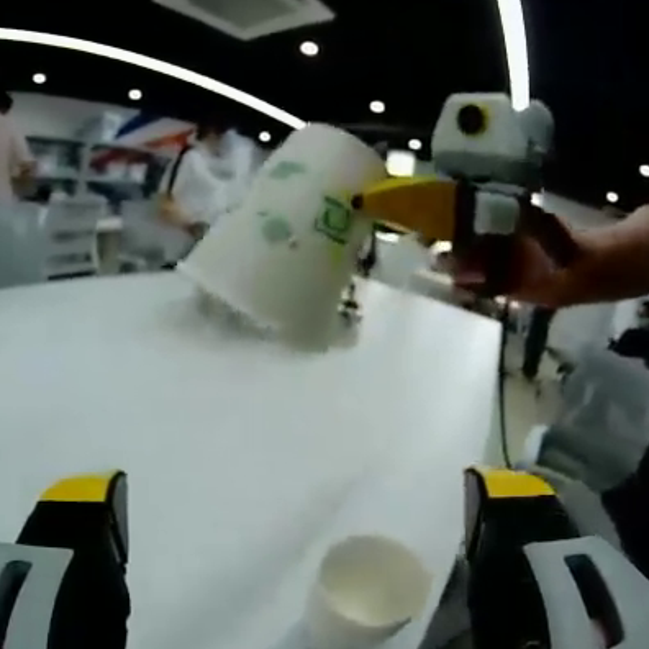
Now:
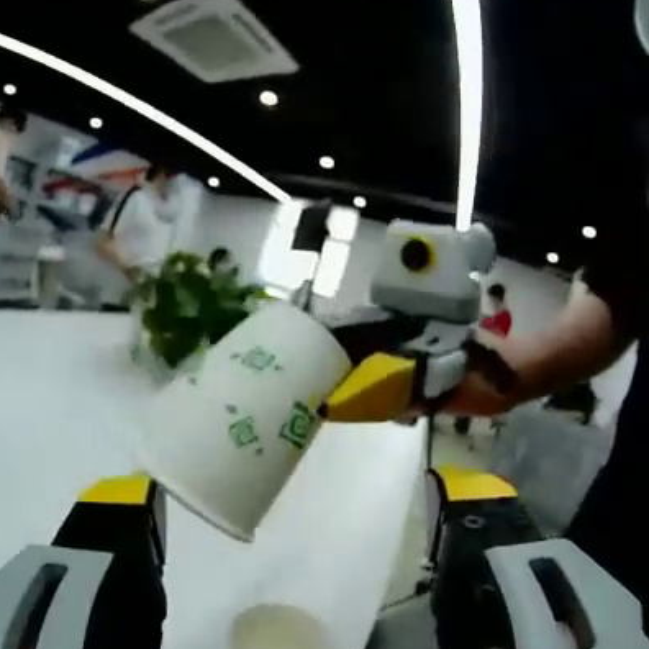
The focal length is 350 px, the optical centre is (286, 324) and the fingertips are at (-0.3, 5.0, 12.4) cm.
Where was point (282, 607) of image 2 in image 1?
[373, 538]
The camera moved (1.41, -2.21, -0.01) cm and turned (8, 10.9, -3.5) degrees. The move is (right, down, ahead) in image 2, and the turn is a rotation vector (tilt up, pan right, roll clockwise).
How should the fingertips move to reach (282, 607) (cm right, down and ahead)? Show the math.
In image 1: (373, 538)
Lens distortion: too large to triangulate
Depth: about 18.2 cm
Right of the camera: about -0.3 cm
Down from the camera: about 19.4 cm
Offset = (right, down, depth) - fingertips = (-0.3, 19.4, 18.2) - (-0.3, 5.0, 12.4) = (0.0, 14.4, 5.8) cm
Is that point where the fingertips would close? no
